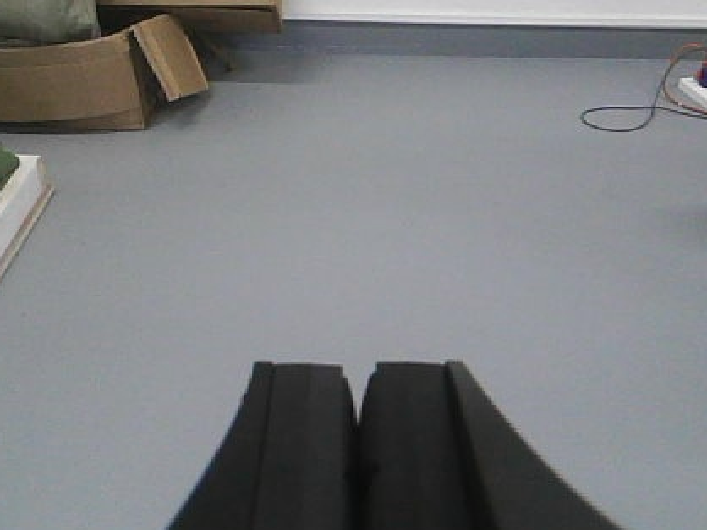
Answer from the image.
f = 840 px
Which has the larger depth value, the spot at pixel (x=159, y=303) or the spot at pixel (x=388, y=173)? spot at pixel (x=388, y=173)
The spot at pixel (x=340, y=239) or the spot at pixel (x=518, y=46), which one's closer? spot at pixel (x=340, y=239)
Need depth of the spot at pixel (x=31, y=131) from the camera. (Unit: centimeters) 217
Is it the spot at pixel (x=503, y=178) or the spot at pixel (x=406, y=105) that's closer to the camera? spot at pixel (x=503, y=178)
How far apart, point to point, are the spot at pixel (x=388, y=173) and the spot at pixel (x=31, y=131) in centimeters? 94
